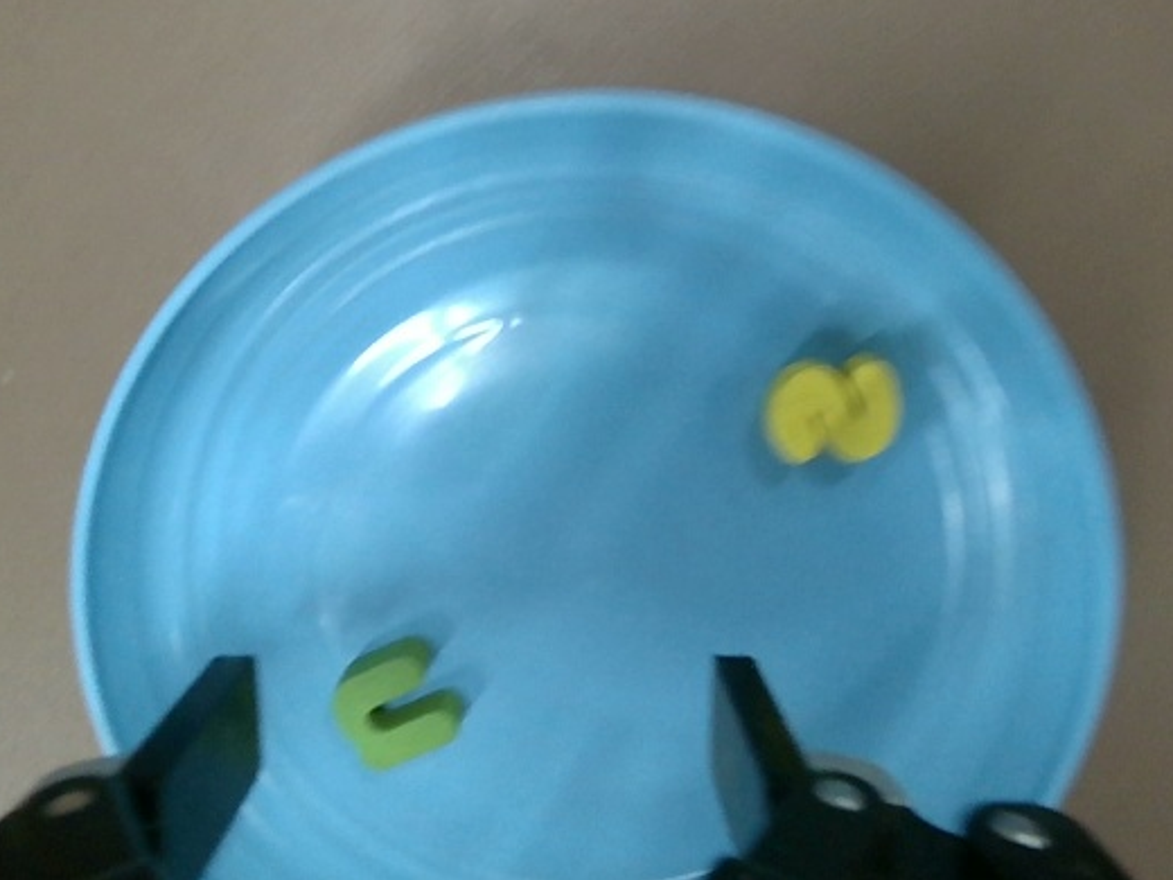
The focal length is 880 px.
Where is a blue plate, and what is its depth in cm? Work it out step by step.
Position in the image: (447, 400)
Edge pixels: (84, 488), (1110, 488)
Apparent size = 1110 - 84 = 1026 px
Actual size ≈ 18.9 cm
Distance from the camera = focal length * actual size / apparent size = 880 * 18.9 / 1026 = 16.2 cm
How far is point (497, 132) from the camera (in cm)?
15.2
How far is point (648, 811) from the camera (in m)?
0.192
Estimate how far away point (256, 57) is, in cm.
17.1
